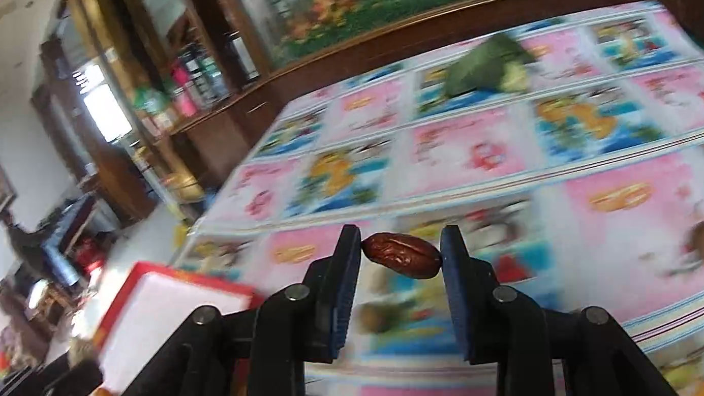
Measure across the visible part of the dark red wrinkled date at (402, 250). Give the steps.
True size ≈ 1.5 cm
Edges: (394, 271), (409, 235)
Apparent size = sqrt((409 - 394)^2 + (271 - 235)^2) = 39 px
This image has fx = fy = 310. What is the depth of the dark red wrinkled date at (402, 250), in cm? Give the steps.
Depth = focal length * true size / apparent size = 310 * 1.5 / 39 = 11.9 cm
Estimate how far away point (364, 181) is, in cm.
33.4
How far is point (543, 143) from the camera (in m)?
0.273
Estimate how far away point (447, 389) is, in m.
0.137
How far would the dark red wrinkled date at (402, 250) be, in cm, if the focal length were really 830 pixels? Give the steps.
Depth = focal length * true size / apparent size = 830 * 1.5 / 39 = 31.9 cm
